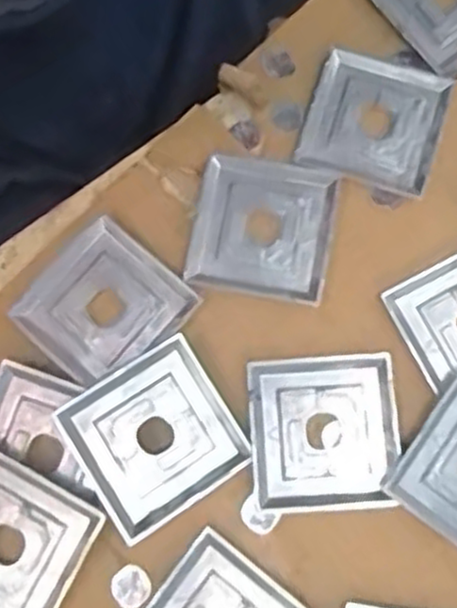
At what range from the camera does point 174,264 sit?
1.558 feet

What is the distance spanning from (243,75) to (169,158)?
0.246ft

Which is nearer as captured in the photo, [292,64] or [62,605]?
[62,605]

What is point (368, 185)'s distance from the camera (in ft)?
1.565

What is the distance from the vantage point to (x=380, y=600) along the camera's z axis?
44.4 cm

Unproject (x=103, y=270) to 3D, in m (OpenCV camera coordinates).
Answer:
(-0.080, -0.022, 0.472)

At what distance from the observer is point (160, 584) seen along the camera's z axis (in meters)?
0.449

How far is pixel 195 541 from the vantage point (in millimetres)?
449

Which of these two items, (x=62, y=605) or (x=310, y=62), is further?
(x=310, y=62)

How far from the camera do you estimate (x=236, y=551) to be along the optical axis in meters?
0.449

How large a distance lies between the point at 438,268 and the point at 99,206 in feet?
0.738

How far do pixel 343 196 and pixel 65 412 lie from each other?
0.726 ft

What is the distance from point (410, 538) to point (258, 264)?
19.0 centimetres

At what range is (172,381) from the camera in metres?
0.457

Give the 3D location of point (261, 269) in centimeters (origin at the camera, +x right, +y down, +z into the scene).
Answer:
(2.1, -2.3, 47.1)

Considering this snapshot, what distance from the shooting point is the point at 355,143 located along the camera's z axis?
48.3cm

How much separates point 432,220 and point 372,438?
0.144 m

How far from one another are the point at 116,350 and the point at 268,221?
127 millimetres

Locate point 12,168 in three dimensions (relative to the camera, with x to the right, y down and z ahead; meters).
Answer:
(-0.148, -0.094, 0.501)

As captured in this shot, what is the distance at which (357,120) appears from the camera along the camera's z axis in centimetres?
48.6
